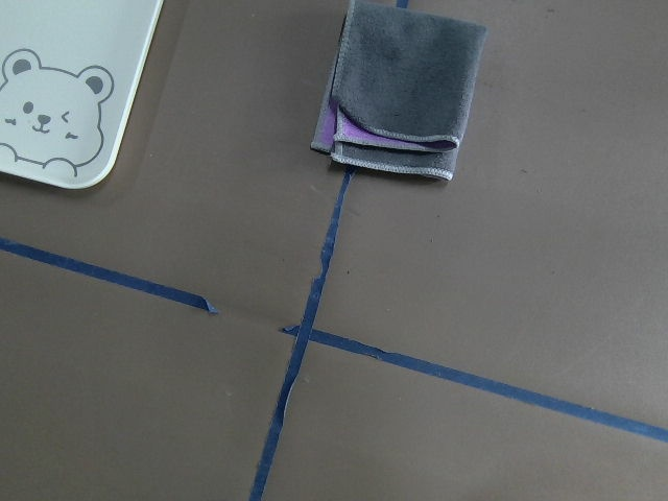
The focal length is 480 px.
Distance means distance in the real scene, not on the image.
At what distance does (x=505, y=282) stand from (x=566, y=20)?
0.233m

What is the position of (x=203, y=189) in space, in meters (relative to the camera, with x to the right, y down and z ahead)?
(-0.112, -0.050, 0.410)

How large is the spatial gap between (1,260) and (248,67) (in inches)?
10.52

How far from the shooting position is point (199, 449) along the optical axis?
391 millimetres

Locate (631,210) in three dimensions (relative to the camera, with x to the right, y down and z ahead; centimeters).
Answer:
(24.6, -3.2, 40.0)

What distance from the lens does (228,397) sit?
39.4 centimetres

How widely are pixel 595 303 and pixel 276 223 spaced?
27.1 centimetres

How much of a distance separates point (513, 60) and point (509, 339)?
23.7cm

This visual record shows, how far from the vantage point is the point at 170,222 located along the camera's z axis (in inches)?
16.05

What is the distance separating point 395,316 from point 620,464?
213mm

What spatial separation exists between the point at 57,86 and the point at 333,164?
0.251 metres

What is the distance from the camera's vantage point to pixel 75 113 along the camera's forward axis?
0.417 meters

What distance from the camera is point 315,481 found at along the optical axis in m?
0.387

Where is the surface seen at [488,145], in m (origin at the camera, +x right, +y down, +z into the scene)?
(0.130, -0.087, 0.407)

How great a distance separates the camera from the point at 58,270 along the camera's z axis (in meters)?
0.406

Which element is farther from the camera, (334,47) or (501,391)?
(334,47)

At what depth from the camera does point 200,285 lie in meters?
0.403

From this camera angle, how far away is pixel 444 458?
38.6 cm

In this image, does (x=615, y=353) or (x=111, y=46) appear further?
(x=111, y=46)

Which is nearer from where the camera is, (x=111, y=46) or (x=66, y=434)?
(x=66, y=434)

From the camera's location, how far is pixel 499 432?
0.387 metres
